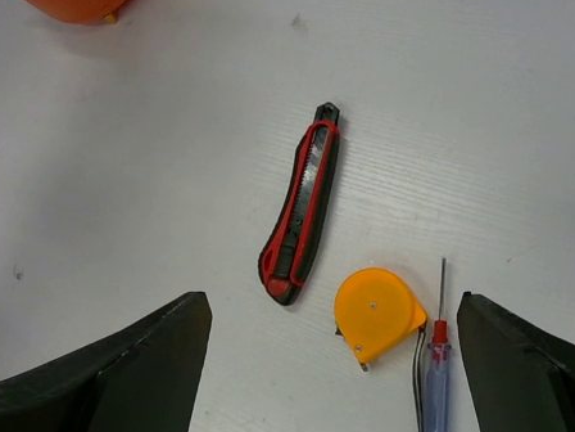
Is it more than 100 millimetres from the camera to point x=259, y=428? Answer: yes
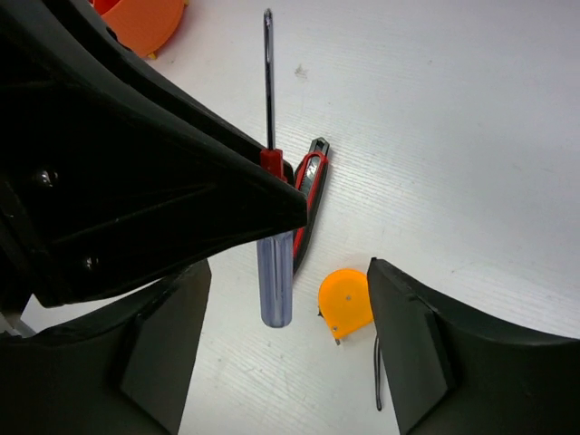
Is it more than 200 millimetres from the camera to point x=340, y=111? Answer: yes
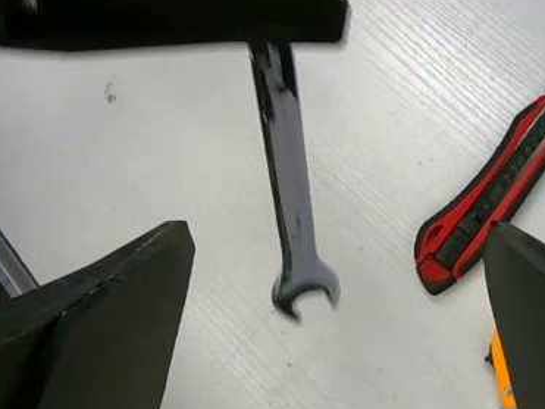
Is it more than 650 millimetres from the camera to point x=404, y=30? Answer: no
